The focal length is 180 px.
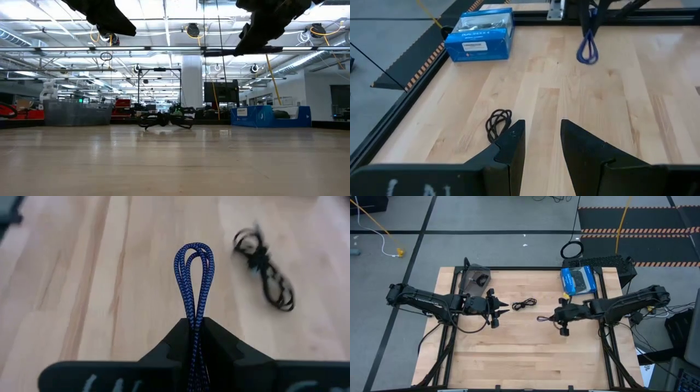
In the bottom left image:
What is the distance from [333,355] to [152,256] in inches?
12.05

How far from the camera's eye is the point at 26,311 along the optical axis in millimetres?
260

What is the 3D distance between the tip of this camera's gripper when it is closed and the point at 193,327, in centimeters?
1.3

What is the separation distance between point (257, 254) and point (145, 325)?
20.1 centimetres

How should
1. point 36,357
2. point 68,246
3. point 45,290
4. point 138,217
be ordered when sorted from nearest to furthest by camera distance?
point 36,357, point 45,290, point 68,246, point 138,217

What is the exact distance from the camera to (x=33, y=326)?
0.250m

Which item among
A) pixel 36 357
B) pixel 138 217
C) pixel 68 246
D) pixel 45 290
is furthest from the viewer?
pixel 138 217

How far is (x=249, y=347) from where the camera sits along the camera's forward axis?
6.8 cm

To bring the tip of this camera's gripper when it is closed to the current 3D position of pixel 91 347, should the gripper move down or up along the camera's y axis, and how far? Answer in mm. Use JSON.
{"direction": "down", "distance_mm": 54}

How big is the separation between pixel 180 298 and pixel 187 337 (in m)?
0.195

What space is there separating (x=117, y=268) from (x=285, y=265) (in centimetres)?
29.0

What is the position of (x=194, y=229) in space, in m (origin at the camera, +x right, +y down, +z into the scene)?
(0.037, -0.125, 0.338)

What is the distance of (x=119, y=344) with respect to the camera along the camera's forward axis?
241 millimetres

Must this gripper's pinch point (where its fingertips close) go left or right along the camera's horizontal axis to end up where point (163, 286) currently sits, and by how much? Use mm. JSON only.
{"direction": "left", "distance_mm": 30}

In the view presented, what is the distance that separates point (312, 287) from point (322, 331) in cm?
7.4

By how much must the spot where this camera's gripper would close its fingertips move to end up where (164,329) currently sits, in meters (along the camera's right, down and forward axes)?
(-0.026, 0.031, 0.143)

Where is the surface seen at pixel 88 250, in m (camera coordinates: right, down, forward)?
(-0.154, -0.078, 0.312)

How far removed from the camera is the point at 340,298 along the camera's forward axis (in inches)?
10.98

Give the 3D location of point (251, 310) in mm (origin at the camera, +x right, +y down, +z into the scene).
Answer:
(115, 23, 268)

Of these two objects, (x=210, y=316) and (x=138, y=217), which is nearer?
(x=210, y=316)

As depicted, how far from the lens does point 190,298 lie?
0.107 m

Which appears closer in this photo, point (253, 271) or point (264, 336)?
point (264, 336)

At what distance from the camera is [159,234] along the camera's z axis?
332 mm

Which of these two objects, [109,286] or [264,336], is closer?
[264,336]

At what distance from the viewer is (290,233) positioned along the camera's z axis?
1.114ft

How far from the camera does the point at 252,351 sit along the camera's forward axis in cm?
6.4

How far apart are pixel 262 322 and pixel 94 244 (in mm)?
311
